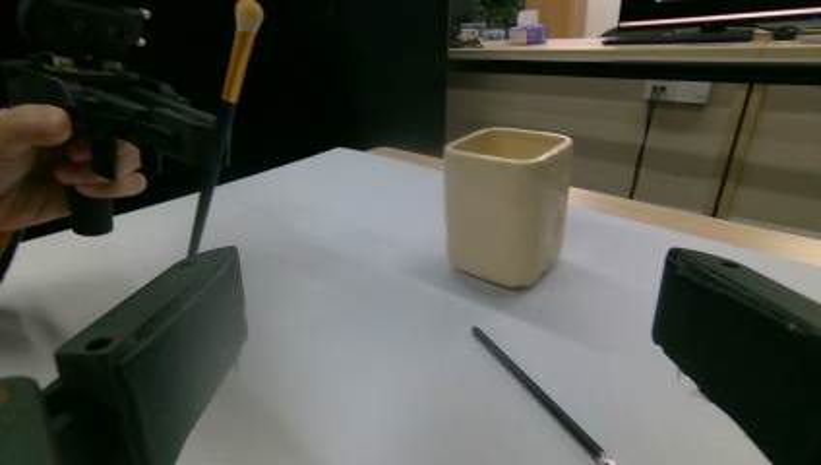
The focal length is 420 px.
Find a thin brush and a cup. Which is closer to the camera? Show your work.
Thin brush: pixel (537, 392), depth ≈ 24.4 cm
Cup: pixel (506, 204), depth ≈ 30.1 cm
Depths: 24.4 < 30.1
Closer: thin brush
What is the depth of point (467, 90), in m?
1.75
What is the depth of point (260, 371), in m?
0.28
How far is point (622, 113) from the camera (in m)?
1.39
